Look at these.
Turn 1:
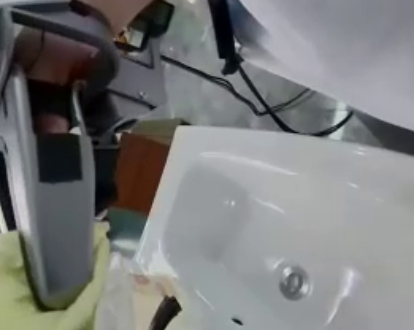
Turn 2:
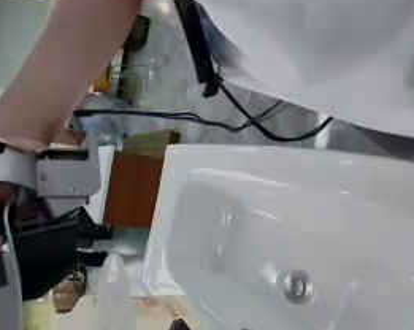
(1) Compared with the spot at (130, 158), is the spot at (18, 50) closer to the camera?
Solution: no
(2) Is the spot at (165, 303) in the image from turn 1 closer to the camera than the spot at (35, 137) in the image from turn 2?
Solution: no
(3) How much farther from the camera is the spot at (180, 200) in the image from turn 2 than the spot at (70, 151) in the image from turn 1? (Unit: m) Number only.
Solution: 0.480
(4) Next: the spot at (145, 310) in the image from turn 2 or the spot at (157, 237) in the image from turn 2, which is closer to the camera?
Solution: spot at (145, 310) in the image from turn 2
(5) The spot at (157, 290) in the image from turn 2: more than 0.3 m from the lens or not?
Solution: yes
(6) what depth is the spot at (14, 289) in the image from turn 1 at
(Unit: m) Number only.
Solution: 0.061
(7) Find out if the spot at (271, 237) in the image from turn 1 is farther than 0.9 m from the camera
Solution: no
